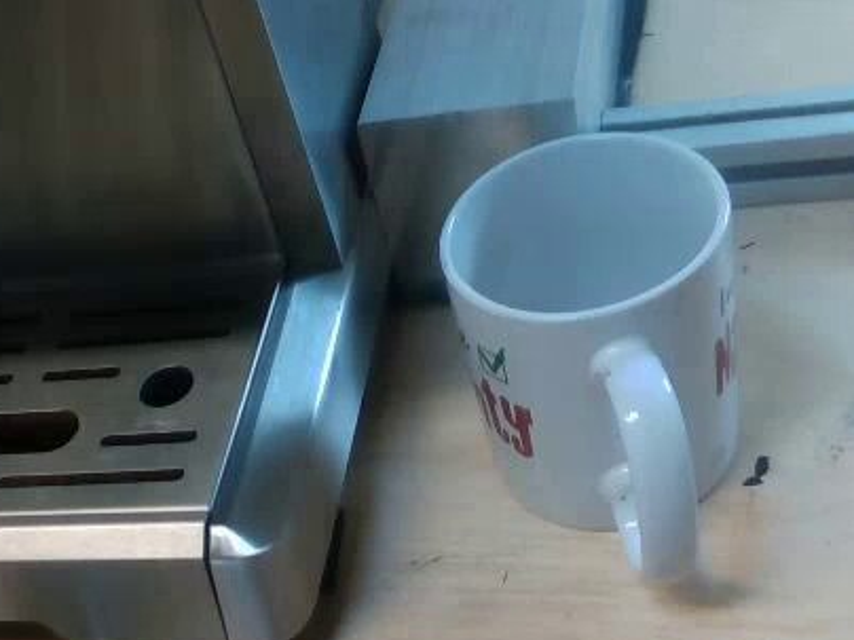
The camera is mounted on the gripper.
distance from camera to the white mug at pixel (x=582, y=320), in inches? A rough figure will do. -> Approx. 14 in
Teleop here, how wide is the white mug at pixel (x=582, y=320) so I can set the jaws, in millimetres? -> Approx. 76 mm
